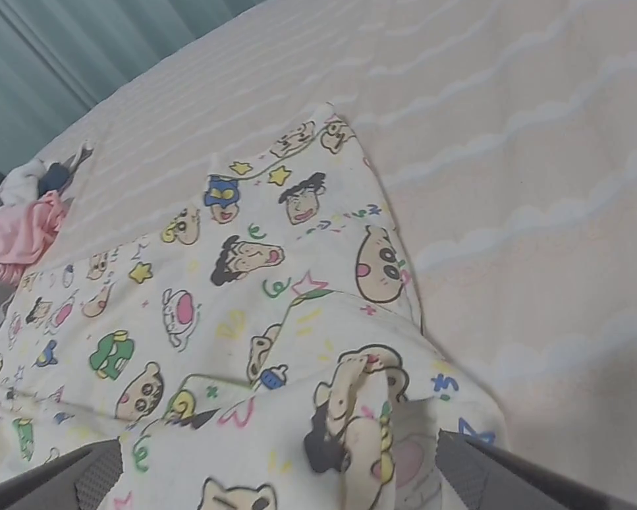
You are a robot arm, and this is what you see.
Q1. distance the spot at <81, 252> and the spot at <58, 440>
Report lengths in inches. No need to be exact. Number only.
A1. 11

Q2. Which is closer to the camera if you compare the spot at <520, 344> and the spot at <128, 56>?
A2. spot at <520, 344>

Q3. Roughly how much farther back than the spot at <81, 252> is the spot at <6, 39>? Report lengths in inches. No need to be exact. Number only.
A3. 23

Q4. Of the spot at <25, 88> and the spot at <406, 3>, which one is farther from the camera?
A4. spot at <25, 88>

